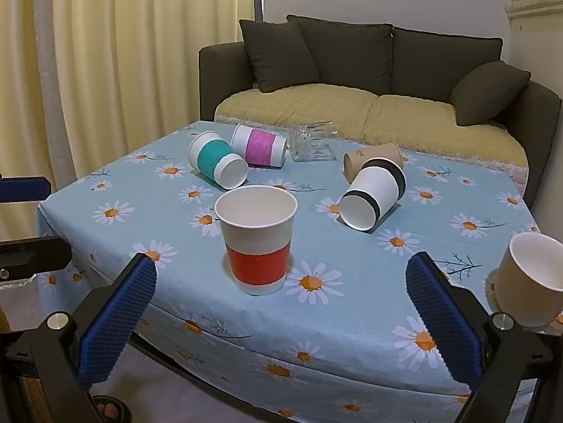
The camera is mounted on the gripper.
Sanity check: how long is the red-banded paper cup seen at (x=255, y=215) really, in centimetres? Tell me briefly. around 10.6 cm
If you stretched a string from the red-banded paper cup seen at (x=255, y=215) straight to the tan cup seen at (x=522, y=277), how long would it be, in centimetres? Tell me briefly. Around 26.3 cm.
